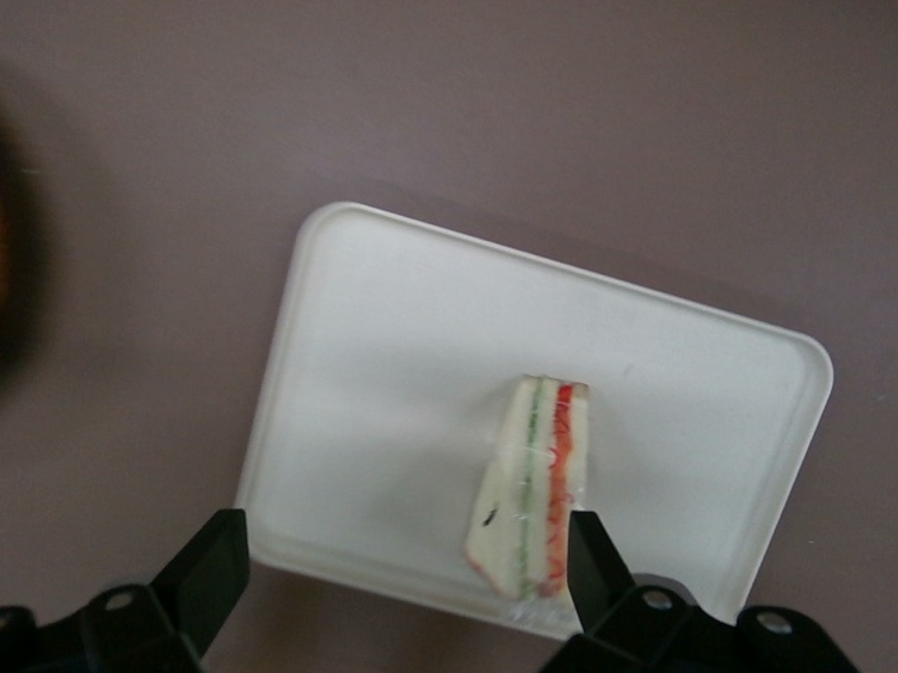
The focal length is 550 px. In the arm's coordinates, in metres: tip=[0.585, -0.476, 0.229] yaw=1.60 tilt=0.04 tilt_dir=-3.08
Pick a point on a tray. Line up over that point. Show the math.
Tray: at (413, 323)
Going straight down, the gripper lands at: (434, 378)
Gap right in the picture ~ -0.014 m
Gap up in the picture ~ 0.039 m
Picture right, in the arm's axes = (cos(yaw), sin(yaw)) = (cos(1.60), sin(1.60)) = (-0.029, 1.000)
Picture up, in the arm's axes = (-sin(yaw), cos(yaw)) = (-1.000, -0.029)
Move = gap right * picture right + gap up * picture up = -0.014 * (-0.029, 1.000) + 0.039 * (-1.000, -0.029) = (-0.039, -0.015) m
Target = tip + move = (0.585, -0.476) + (-0.039, -0.015) = (0.546, -0.491) m
Length of the move = sqrt((-0.039)**2 + (-0.015)**2) = 0.042 m
Lined up before the move (within 0.02 m)? 0.042 >= 0.02, so no
